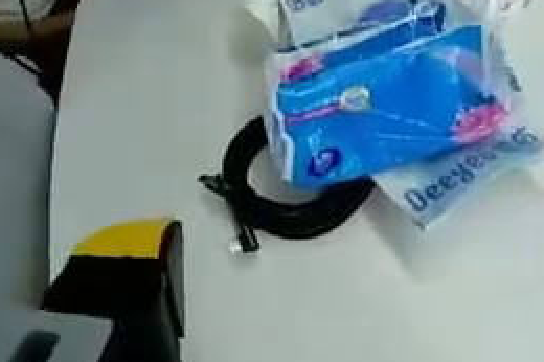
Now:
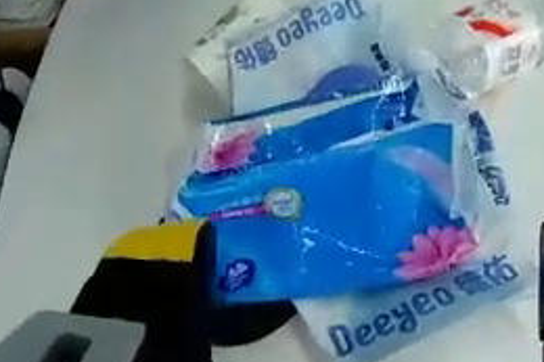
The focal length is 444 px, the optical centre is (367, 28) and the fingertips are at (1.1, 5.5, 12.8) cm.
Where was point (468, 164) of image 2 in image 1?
[493, 57]
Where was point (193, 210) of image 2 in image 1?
[286, 111]
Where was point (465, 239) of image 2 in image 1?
[498, 111]
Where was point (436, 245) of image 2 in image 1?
[477, 117]
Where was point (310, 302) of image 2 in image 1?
[386, 174]
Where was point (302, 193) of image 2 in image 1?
[370, 90]
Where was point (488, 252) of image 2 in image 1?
[513, 125]
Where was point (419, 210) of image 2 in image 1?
[460, 95]
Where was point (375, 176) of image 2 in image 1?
[425, 71]
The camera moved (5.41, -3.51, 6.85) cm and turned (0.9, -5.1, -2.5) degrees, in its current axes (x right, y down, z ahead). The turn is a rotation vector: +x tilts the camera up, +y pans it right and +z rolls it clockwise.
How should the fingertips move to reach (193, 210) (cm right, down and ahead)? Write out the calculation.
Match in image 1: (286, 111)
Lens distortion: too large to triangulate
Depth ≈ 18.3 cm
Right of the camera ≈ -8.1 cm
Down from the camera ≈ 8.5 cm
From the fingertips = (right, down, depth) − fingertips = (-8.1, 8.5, 18.3) − (1.1, 5.5, 12.8) = (-9.2, 3.0, 5.5) cm
Between the fingers? no
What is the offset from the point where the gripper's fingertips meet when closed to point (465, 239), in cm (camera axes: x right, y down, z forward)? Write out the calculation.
Match in image 1: (498, 111)
Lens distortion: too large to triangulate
Depth ≈ 17.4 cm
Right of the camera ≈ 4.3 cm
Down from the camera ≈ 9.2 cm
From the fingertips = (right, down, depth) − fingertips = (4.3, 9.2, 17.4) − (1.1, 5.5, 12.8) = (3.2, 3.7, 4.6) cm
Between the fingers? no
